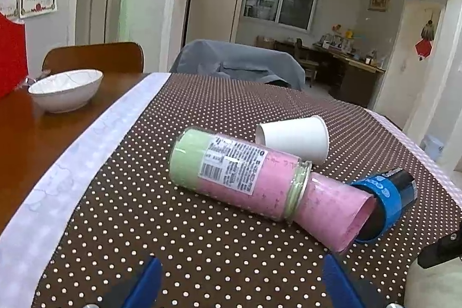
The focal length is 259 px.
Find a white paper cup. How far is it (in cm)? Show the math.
Location: (293, 139)
Edges: (266, 122), (329, 144)
Size in the image = sqrt((329 - 266)**2 + (144 - 122)**2) = 67 px
Physical size ~ 8.9 cm
Distance = focal length * physical size / size in the image = 259 * 8.9 / 67 = 34.4 cm
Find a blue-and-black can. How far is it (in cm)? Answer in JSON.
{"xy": [385, 204], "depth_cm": 22.1}
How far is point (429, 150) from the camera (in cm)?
251.5
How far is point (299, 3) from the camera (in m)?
3.818
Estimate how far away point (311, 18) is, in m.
3.991
